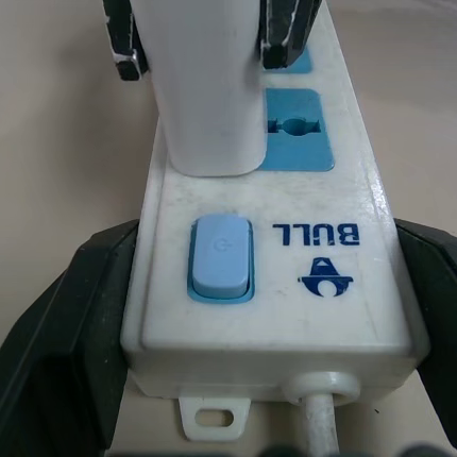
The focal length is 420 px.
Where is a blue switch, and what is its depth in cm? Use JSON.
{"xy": [222, 256], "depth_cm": 8.4}
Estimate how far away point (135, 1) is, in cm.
6.8
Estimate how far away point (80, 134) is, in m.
0.153
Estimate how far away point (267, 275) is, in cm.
8.5
